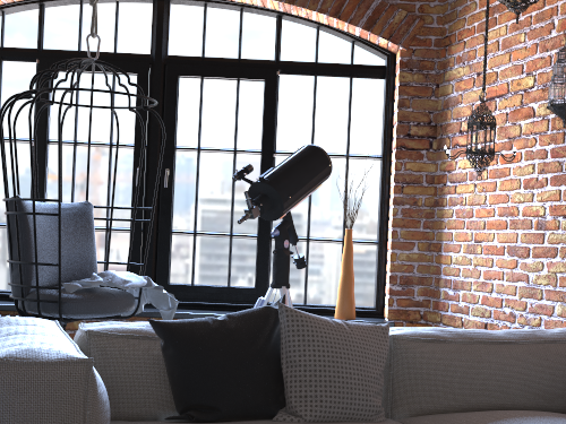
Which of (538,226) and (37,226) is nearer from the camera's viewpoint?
(37,226)

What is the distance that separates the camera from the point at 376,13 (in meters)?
5.86

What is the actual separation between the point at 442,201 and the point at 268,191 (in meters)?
1.28

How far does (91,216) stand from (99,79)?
39.7 meters

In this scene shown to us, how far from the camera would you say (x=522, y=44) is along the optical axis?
499 centimetres

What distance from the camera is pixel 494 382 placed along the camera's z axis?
11.6ft

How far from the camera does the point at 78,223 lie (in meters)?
4.69

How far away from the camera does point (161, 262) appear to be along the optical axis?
6.12 metres

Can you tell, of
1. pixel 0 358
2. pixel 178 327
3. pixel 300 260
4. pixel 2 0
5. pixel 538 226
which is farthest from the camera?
pixel 2 0

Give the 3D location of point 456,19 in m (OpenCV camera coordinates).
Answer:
(0.99, -1.09, 5.71)

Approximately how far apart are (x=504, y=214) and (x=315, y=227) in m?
38.6

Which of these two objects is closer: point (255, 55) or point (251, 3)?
point (251, 3)

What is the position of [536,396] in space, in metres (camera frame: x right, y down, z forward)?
(0.91, 0.67, 3.58)

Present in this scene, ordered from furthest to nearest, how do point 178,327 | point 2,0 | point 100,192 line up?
point 100,192 → point 2,0 → point 178,327

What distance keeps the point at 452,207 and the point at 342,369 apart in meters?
2.63

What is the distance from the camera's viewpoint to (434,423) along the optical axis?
3297mm

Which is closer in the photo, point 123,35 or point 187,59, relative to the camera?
point 187,59

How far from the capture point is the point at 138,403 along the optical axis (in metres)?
3.18

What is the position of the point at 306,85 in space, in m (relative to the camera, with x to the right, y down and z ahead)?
(1.02, -5.51, 43.93)

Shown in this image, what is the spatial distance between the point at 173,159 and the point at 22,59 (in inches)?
43.7

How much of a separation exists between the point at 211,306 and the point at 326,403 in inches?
119

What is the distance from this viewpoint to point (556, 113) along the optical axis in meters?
4.43

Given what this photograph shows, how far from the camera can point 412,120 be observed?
5872 millimetres
